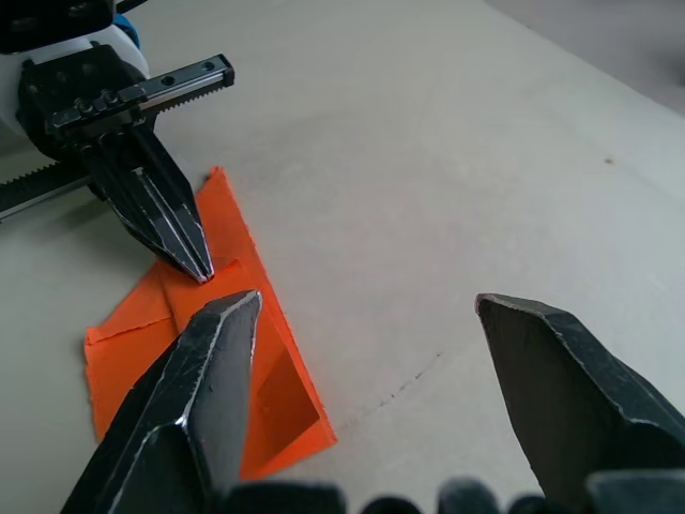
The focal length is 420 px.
Work out which of the surface at column 2, row 434 and the surface at column 389, row 107 is closer to the camera. the surface at column 2, row 434
Work out which of the surface at column 466, row 118 and the surface at column 503, row 324 is closer to the camera. the surface at column 503, row 324
Work out which of the surface at column 390, row 410 and the surface at column 651, row 185 is closer to the camera. the surface at column 390, row 410
What's the camera depth reading for the surface at column 465, row 256? 174mm
Can you measure the surface at column 651, row 185 to the surface at column 503, row 324? 157mm
